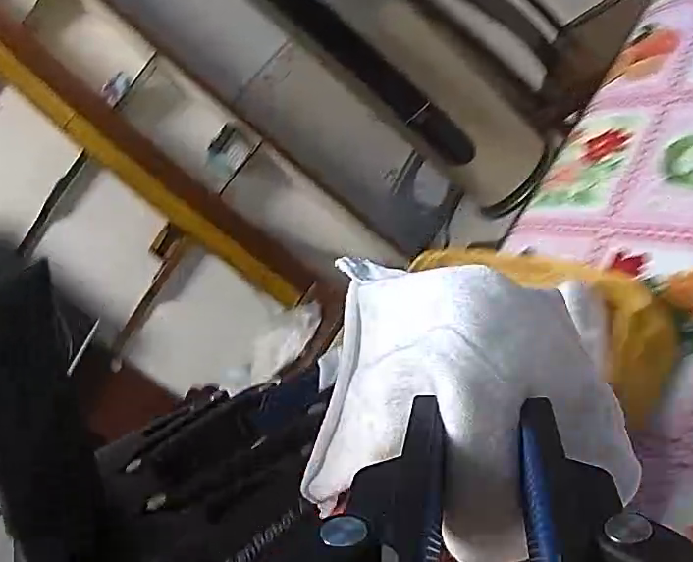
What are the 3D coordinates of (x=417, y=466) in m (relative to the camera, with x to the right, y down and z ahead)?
(0.011, 0.030, 0.095)

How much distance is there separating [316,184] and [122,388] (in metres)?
1.004

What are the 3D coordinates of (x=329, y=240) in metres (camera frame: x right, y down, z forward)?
(-0.066, -0.151, 2.301)

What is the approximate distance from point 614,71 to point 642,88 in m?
0.059

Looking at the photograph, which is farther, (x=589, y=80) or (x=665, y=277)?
(x=589, y=80)

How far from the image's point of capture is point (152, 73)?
2.007 m

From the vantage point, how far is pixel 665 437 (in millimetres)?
253

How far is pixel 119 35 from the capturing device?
1938 mm

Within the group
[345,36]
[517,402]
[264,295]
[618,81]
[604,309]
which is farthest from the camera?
[264,295]

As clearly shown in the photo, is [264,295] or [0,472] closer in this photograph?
[0,472]

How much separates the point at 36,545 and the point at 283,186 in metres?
2.115

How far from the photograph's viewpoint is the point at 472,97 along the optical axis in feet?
6.529

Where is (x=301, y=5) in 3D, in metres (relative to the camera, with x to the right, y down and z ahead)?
(-0.173, -0.873, 1.798)

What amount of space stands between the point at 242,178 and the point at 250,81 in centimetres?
35.6

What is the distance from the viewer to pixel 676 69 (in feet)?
1.309

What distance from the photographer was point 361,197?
2.321 meters

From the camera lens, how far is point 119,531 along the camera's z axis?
14.9 cm

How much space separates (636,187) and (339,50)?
5.484 feet

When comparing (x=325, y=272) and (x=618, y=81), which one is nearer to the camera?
(x=618, y=81)

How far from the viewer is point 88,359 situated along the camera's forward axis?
1990 millimetres

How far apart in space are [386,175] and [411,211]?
0.179 metres

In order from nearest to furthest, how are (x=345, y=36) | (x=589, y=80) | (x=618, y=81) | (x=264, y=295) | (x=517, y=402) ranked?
(x=517, y=402) < (x=618, y=81) < (x=589, y=80) < (x=345, y=36) < (x=264, y=295)

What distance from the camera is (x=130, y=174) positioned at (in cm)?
197.2
